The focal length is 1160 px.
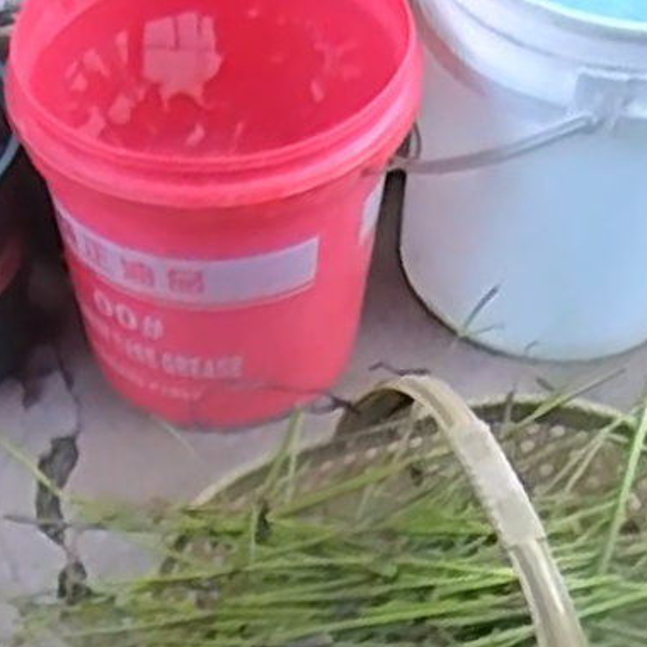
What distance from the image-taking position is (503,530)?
649mm

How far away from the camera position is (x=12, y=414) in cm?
103.5

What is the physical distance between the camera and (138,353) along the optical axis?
0.968 m

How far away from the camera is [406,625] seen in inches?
27.80

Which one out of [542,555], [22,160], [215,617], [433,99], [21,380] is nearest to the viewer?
[542,555]

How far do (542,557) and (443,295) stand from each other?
0.466 metres

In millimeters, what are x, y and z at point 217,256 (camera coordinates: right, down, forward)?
(-79, -49, 847)

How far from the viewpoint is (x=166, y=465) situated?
99.4 cm

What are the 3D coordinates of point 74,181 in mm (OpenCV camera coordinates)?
(-175, -100, 798)

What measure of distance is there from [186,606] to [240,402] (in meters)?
0.285

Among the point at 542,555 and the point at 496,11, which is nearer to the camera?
the point at 542,555

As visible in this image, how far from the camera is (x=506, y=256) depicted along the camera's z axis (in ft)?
3.262

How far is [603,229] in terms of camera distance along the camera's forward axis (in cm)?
96.1

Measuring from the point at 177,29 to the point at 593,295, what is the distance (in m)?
0.466

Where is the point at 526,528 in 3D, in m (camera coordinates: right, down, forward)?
(0.108, 0.111, 0.646)

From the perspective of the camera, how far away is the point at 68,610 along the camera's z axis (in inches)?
29.17

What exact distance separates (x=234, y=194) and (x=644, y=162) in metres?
0.322

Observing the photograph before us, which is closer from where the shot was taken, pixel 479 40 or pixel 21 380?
pixel 479 40

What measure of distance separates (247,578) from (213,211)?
24.8cm

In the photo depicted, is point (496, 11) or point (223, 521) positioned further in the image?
point (496, 11)

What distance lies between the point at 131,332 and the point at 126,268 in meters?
0.089

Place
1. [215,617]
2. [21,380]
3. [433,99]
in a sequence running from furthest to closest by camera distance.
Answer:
[21,380], [433,99], [215,617]

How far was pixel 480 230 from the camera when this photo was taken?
98.1 cm
